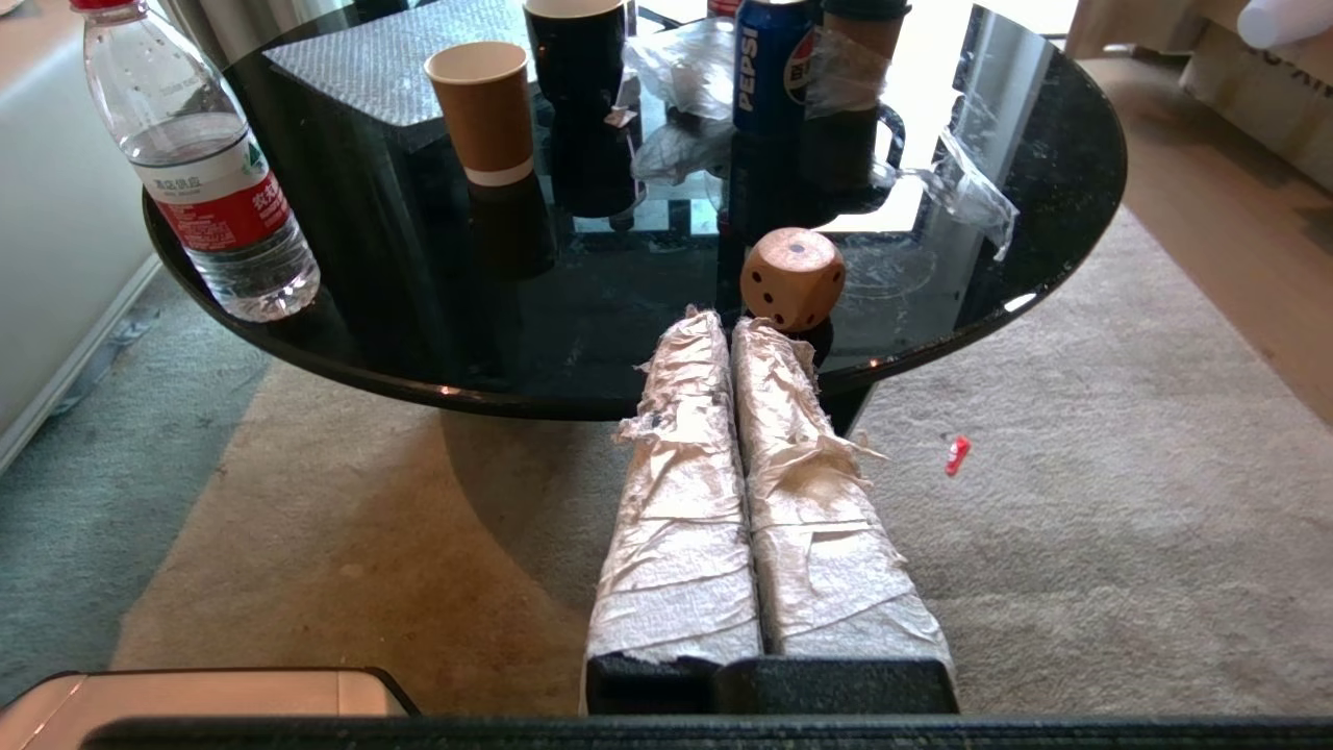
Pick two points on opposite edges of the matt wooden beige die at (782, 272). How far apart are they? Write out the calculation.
Physical size ≈ 6.3 cm
Endpoints: (749, 253), (835, 302)
Apparent size = √((835 - 749)² + (302 - 253)²) = 99 px
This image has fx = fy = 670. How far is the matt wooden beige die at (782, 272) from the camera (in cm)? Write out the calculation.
Distance from the camera = focal length · physical size / apparent size = 670 · 6.3 / 99 = 42.6 cm
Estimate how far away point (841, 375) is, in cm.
42.1
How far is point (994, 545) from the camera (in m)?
0.822
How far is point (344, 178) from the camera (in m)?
0.589
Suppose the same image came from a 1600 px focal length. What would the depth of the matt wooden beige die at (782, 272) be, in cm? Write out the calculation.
Distance from the camera = focal length · physical size / apparent size = 1600 · 6.3 / 99 = 101.8 cm
